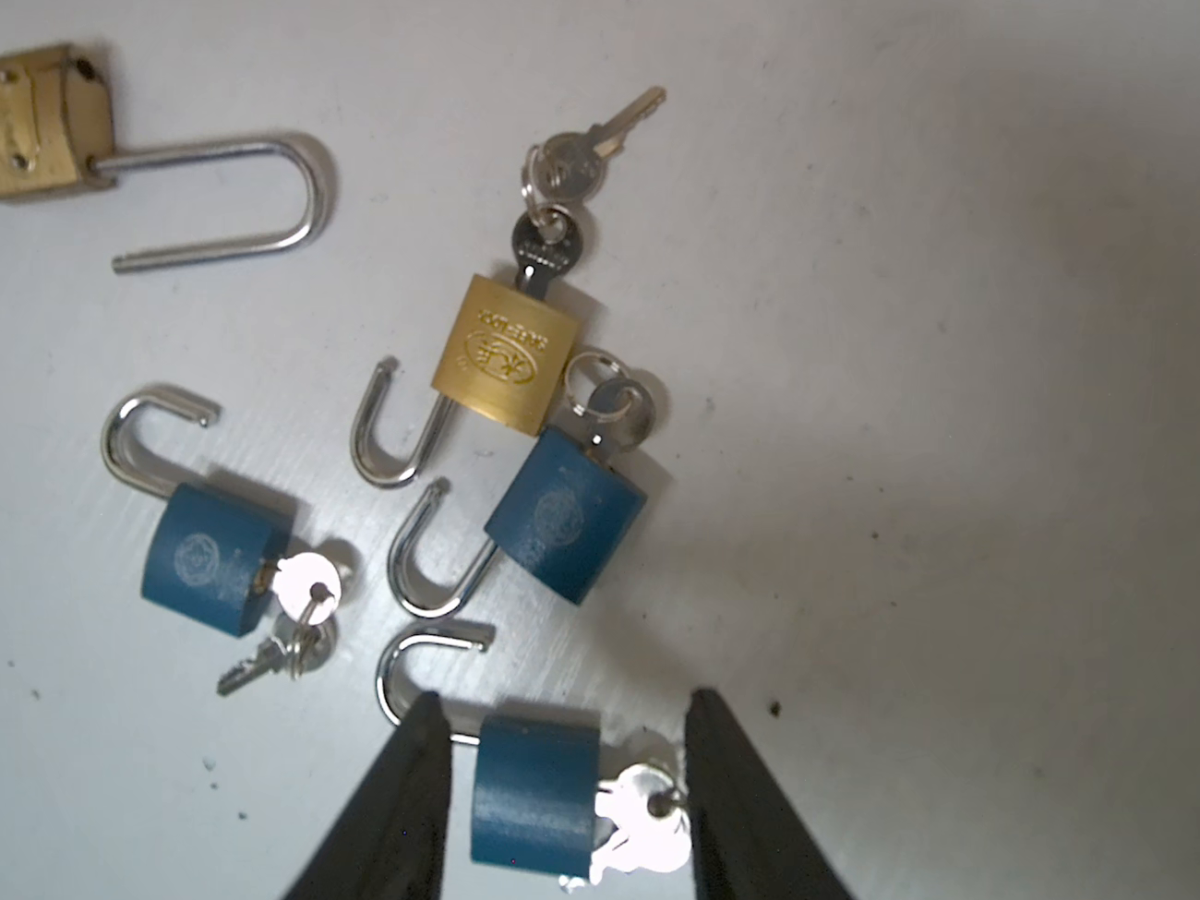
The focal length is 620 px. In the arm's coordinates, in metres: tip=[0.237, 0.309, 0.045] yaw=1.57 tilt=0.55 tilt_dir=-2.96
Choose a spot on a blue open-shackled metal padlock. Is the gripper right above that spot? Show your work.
Blue open-shackled metal padlock: at (561, 518)
Spot straight below the gripper: (581, 638)
Offset right in the image ≈ -0.003 m
Offset up in the image ≈ 0.025 m
Image right, in the arm's axes = (cos(yaw), sin(yaw)) = (cos(1.57), sin(1.57)) = (0.001, 1.000)
Image up, in the arm's axes = (-sin(yaw), cos(yaw)) = (-1.000, 0.001)
Move = offset right · image right + offset up · image up = -0.003 · (0.001, 1.000) + 0.025 · (-1.000, 0.001) = (-0.025, -0.003) m
Goal = tip + move = (0.237, 0.309) + (-0.025, -0.003) = (0.212, 0.306) m
Length of the move = √((-0.025)² + (-0.003)²) = 0.025 m
Lined up (within 0.02 m)? 0.025 ≥ 0.02, so no
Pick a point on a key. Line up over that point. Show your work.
Key: at (580, 152)
Spot straight below the gripper: (581, 638)
Offset right in the image ≈ 0.000 m
Offset up in the image ≈ 0.097 m
Image right, in the arm's axes = (cos(yaw), sin(yaw)) = (cos(1.57), sin(1.57)) = (0.001, 1.000)
Image up, in the arm's axes = (-sin(yaw), cos(yaw)) = (-1.000, 0.001)
Move = offset right · image right + offset up · image up = 0.000 · (0.001, 1.000) + 0.097 · (-1.000, 0.001) = (-0.097, 0.000) m
Goal = tip + move = (0.237, 0.309) + (-0.097, 0.000) = (0.140, 0.309) m
Length of the move = √((-0.097)² + 0.000²) = 0.097 m
Lined up before moving (within 0.02 m)? 0.097 ≥ 0.02, so no
